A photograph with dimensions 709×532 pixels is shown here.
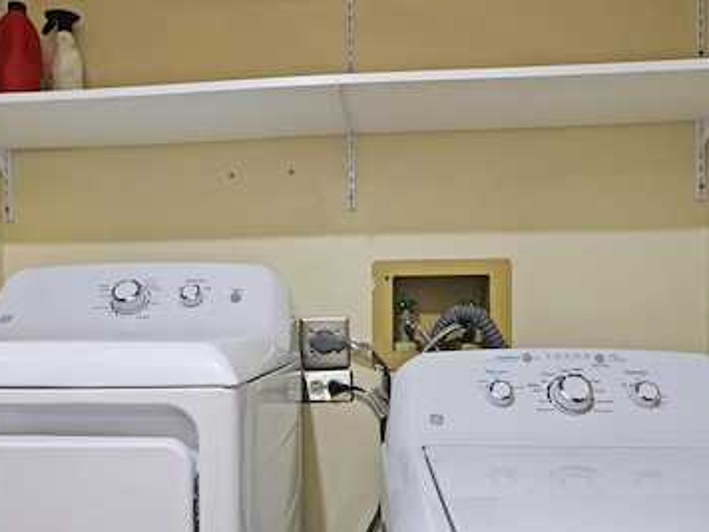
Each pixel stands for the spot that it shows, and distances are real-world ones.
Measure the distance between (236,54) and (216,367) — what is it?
1.04m

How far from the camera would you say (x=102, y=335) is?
49.5 inches

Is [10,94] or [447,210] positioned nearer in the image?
[10,94]

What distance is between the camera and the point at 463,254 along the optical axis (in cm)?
144

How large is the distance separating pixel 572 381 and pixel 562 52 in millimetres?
772

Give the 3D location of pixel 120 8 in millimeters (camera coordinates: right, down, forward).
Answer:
(-570, -616, 1528)

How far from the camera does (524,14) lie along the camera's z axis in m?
1.48

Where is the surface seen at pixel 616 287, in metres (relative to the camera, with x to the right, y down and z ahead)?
(0.60, 0.06, 1.43)

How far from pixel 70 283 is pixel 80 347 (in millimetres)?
709

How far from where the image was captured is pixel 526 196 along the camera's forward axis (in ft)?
4.75

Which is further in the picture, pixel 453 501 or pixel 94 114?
pixel 94 114

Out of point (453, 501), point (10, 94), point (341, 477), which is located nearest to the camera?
point (453, 501)

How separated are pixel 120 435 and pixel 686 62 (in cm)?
110

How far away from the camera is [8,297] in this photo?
133 centimetres

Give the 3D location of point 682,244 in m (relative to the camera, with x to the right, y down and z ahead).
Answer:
(0.74, -0.04, 1.42)

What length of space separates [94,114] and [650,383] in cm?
121

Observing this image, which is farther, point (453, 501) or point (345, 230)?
point (345, 230)

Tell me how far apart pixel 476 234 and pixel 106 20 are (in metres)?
1.03

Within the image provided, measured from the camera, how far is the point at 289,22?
1498 millimetres

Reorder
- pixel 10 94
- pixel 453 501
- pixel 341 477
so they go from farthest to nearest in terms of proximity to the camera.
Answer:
pixel 341 477 → pixel 10 94 → pixel 453 501

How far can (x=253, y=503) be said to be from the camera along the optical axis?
2.44 feet

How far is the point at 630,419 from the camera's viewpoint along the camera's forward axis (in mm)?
1098

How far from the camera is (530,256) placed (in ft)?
4.71
